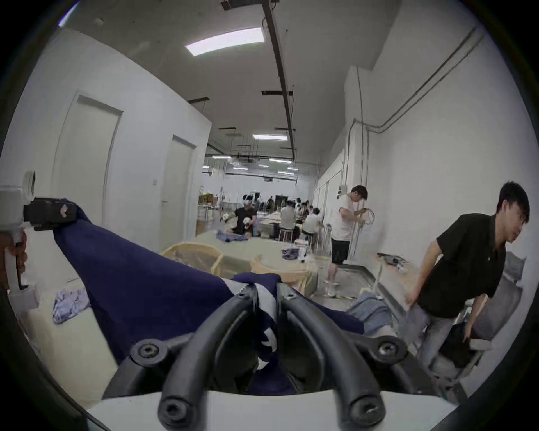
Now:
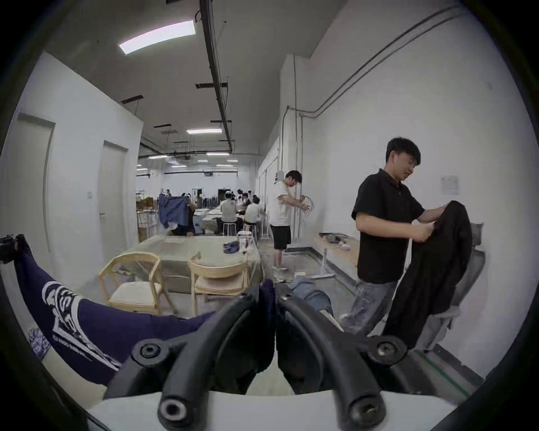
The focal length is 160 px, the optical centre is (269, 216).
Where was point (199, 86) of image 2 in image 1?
[264, 92]
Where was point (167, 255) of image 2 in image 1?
[229, 251]
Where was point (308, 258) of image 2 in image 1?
[359, 277]
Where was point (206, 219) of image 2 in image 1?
[264, 222]
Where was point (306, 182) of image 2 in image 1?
[368, 199]
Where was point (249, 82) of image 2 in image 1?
[313, 92]
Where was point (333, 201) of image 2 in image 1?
[395, 222]
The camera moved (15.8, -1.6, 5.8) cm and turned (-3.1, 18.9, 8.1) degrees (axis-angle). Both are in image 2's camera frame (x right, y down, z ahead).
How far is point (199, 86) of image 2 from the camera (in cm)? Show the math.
Match in image 1: (264, 92)
Lens distortion: too large to triangulate
Estimated depth ≈ 392.7 cm
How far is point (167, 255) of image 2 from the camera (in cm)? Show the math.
Match in image 1: (229, 251)
Lens distortion: too large to triangulate
Estimated depth ≈ 173.7 cm
